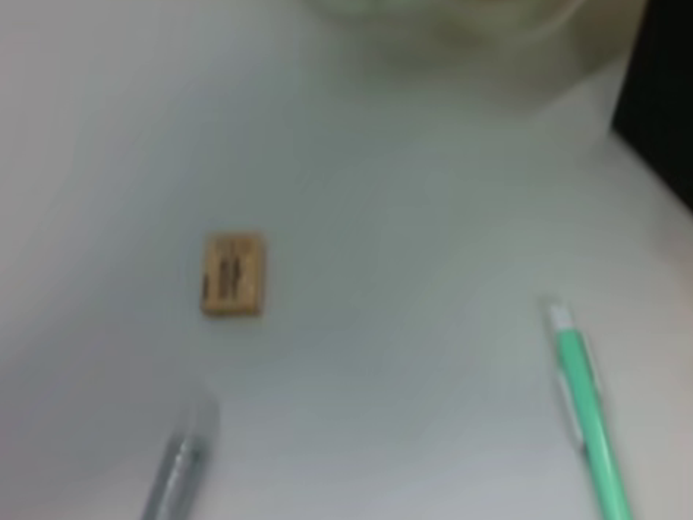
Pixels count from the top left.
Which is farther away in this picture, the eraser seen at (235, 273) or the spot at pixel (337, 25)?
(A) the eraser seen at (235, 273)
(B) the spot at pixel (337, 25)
B

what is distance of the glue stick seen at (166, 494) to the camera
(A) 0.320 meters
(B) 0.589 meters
A

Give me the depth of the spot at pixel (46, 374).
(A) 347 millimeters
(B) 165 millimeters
A

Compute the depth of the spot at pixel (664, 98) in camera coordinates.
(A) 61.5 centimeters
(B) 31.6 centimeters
B

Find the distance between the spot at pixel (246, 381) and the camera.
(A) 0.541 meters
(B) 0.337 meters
B

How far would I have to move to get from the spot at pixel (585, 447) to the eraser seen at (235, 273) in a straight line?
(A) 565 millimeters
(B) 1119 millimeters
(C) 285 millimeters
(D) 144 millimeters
D

